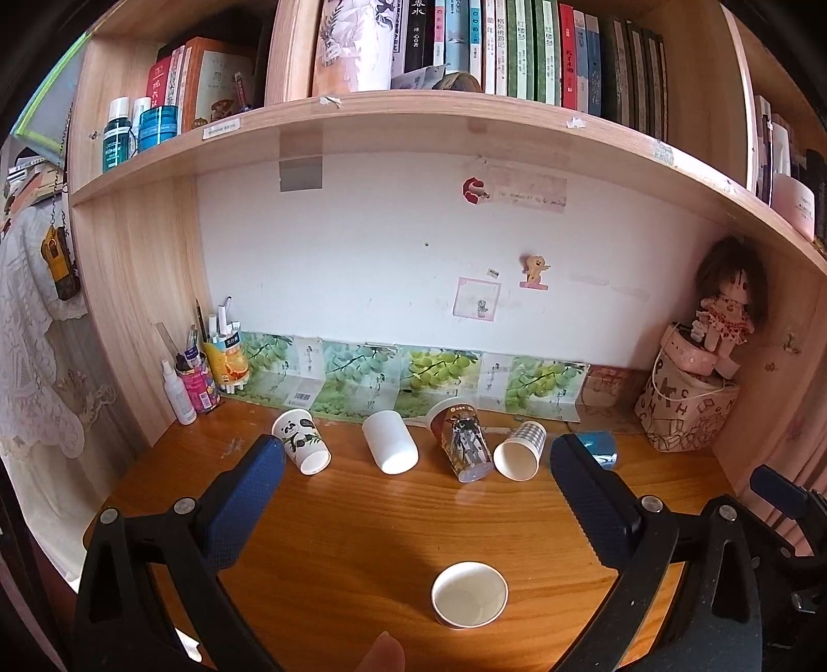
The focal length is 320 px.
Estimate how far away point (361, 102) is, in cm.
15.8
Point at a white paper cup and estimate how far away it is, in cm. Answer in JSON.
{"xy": [469, 601], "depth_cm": 27.6}
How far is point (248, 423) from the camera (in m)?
0.521
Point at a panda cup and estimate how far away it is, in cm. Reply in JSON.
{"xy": [301, 441], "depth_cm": 42.6}
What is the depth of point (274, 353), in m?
0.636
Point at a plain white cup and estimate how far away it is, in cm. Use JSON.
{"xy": [389, 448], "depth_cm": 43.5}
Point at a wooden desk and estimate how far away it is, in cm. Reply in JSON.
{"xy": [362, 522], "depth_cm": 37.5}
